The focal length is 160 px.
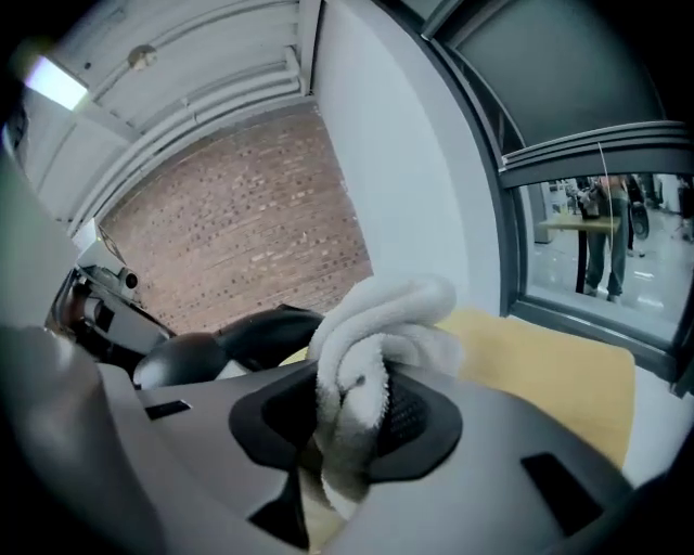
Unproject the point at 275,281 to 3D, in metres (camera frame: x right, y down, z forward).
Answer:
(-0.674, 0.038, 1.466)

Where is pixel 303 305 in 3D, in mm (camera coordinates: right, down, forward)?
(-440, 275, 1569)

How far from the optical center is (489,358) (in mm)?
204

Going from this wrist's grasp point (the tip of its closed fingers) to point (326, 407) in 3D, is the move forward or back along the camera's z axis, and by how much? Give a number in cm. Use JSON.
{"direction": "back", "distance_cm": 2.7}

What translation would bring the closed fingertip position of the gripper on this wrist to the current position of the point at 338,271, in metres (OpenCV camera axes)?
(-0.080, -0.108, 1.469)

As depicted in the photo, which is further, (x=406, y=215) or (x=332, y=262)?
(x=332, y=262)

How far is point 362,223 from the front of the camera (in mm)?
1434

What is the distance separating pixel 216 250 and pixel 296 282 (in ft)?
2.715

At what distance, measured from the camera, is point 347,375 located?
8.4cm

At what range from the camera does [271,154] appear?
1.246 metres

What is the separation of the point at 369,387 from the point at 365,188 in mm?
1243

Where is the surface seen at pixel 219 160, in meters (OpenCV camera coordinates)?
(-1.232, -1.118, 1.137)

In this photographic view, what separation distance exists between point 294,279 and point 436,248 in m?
1.232

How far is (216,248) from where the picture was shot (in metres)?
1.278

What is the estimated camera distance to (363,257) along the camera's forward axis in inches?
62.62

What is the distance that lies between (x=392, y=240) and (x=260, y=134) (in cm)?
160.9

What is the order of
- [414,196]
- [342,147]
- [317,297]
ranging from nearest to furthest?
[414,196] < [342,147] < [317,297]

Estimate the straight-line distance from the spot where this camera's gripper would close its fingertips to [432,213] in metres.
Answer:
0.697

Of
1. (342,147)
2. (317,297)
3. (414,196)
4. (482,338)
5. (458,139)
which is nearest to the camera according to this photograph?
(482,338)

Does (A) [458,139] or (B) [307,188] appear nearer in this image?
(A) [458,139]

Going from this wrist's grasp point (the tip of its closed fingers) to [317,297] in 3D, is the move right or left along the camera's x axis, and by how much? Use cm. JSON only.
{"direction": "left", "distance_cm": 29.4}

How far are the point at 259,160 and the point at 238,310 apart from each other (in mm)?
1441

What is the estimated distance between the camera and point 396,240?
0.982 m

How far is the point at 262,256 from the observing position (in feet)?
4.591

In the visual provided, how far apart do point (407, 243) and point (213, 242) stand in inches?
64.42

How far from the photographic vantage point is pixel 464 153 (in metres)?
0.458
